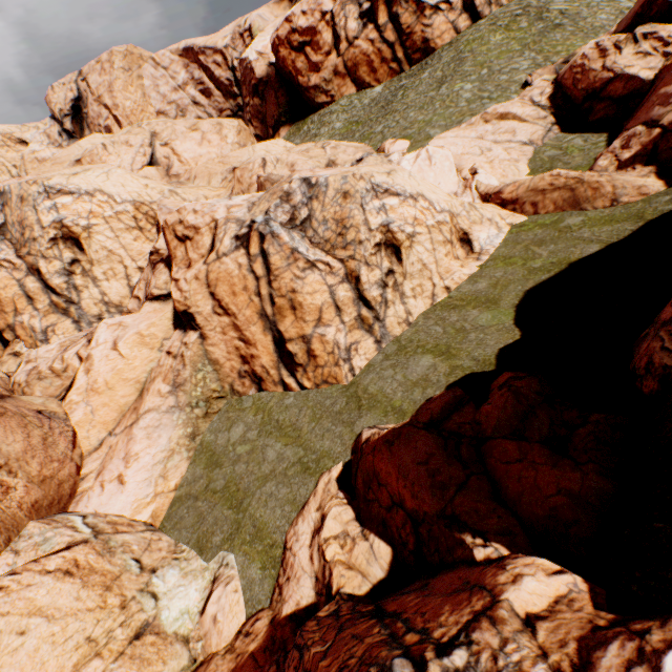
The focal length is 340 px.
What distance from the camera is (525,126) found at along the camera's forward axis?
23656 millimetres

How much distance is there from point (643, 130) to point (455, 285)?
12407mm

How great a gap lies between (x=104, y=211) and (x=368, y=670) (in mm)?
32779

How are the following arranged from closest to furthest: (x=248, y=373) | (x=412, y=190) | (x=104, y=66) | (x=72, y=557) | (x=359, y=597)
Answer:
(x=359, y=597), (x=72, y=557), (x=412, y=190), (x=248, y=373), (x=104, y=66)

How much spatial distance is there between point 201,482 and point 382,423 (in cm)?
835

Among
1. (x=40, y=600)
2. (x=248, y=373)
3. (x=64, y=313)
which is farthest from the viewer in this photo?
(x=64, y=313)

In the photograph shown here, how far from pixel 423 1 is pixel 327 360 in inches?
1903

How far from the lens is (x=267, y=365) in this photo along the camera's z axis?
1620 centimetres

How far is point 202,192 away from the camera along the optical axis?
31.5 metres

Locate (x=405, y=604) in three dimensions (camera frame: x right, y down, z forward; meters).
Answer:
(1.17, 4.50, 5.64)

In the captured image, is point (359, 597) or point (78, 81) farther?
point (78, 81)

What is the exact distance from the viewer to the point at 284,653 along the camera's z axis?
7238mm

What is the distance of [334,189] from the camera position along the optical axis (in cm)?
1516

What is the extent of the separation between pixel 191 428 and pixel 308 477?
747 cm

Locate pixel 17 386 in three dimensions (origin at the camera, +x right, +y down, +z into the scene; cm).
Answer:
(-1812, 290, 1911)

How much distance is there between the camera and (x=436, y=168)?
20391 millimetres

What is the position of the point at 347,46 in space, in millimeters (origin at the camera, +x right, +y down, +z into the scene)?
(1414, -37101, 43094)

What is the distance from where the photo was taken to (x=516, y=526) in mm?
6613

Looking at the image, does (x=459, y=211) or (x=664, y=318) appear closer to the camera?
(x=664, y=318)

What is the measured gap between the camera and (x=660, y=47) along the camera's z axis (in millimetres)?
19297

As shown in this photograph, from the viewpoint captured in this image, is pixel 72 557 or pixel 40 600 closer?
pixel 40 600

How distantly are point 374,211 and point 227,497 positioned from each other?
1313 cm

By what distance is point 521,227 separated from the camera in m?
17.2
